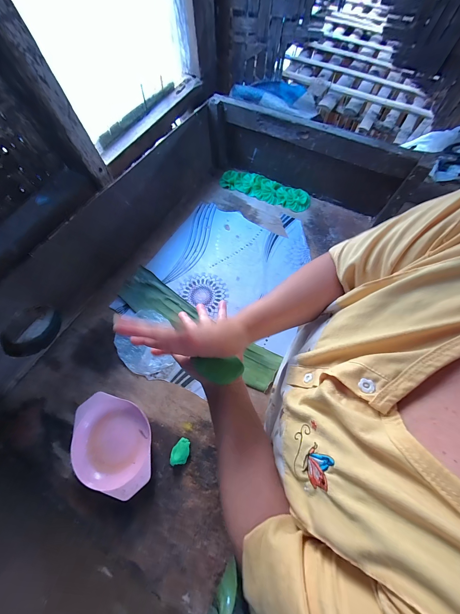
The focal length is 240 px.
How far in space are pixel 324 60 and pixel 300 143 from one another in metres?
0.403

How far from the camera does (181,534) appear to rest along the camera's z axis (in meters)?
0.402

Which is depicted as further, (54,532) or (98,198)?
(98,198)

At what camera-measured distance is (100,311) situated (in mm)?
575

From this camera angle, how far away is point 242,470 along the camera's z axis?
261mm

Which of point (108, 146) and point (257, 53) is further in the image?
point (257, 53)

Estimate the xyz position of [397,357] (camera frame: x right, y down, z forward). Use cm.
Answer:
(13.9, 4.3, 20.0)

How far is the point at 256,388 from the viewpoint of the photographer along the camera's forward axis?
1.619 feet

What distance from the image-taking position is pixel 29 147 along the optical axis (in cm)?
47.5

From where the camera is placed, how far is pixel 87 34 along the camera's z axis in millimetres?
752

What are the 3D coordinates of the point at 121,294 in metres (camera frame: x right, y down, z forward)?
(-0.270, -0.027, 0.574)

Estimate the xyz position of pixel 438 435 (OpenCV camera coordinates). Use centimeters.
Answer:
(13.7, 8.6, 15.8)

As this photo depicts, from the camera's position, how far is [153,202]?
0.614 meters

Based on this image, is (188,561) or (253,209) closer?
(188,561)

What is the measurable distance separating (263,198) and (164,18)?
529 mm

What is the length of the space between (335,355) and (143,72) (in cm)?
109.5

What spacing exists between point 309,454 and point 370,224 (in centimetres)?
66.1

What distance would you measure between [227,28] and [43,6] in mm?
586

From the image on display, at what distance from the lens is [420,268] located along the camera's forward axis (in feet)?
0.696

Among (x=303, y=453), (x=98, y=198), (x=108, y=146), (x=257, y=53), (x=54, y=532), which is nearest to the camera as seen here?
(x=303, y=453)

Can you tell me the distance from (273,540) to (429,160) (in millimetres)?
679

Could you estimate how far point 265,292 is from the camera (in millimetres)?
597

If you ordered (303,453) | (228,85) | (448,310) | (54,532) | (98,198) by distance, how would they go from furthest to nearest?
(228,85)
(98,198)
(54,532)
(303,453)
(448,310)
